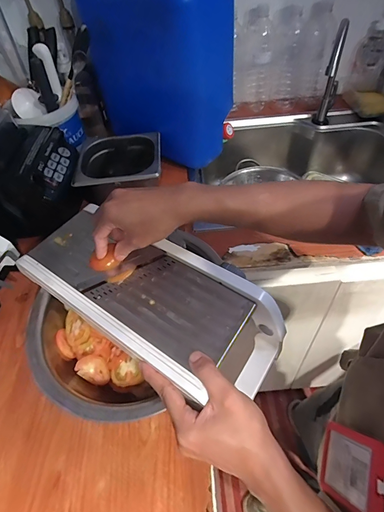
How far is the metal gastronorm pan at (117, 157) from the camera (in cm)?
70.1
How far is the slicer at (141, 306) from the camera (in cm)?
42.8
